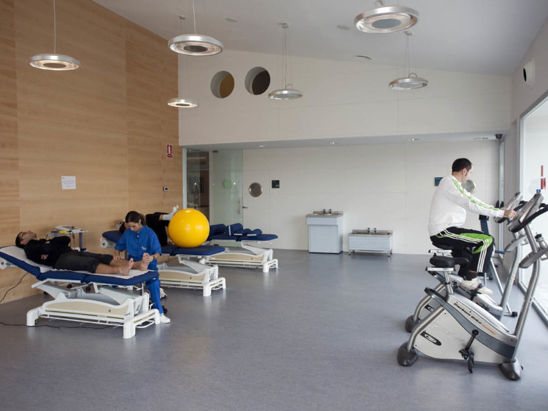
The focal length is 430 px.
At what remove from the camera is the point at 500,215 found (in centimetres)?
360

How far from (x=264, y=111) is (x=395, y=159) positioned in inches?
119

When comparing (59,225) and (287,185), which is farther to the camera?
(287,185)

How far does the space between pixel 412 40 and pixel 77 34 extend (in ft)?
16.6

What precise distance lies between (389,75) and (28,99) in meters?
5.82

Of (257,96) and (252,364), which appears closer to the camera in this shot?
(252,364)

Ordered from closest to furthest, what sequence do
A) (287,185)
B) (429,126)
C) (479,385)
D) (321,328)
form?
(479,385)
(321,328)
(429,126)
(287,185)

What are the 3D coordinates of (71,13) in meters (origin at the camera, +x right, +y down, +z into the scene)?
(-3.10, -2.93, 6.59)

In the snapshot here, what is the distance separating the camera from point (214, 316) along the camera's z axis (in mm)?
4995

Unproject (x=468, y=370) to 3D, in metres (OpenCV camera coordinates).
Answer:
(1.55, 1.33, 3.48)

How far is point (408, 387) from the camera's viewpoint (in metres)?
3.20

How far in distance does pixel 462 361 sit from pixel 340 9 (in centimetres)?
419

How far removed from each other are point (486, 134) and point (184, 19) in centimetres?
565

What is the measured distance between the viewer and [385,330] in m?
4.47

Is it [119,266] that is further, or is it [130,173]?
[130,173]

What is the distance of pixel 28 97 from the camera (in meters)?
5.97

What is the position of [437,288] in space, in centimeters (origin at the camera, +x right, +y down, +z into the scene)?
(169, 87, 450)

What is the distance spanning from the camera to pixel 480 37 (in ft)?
17.6

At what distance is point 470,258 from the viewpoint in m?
4.02

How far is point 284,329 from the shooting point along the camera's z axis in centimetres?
452

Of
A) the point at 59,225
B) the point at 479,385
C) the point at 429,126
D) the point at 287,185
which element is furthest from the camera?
the point at 287,185

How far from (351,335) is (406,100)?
16.0ft

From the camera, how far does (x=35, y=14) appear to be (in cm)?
601
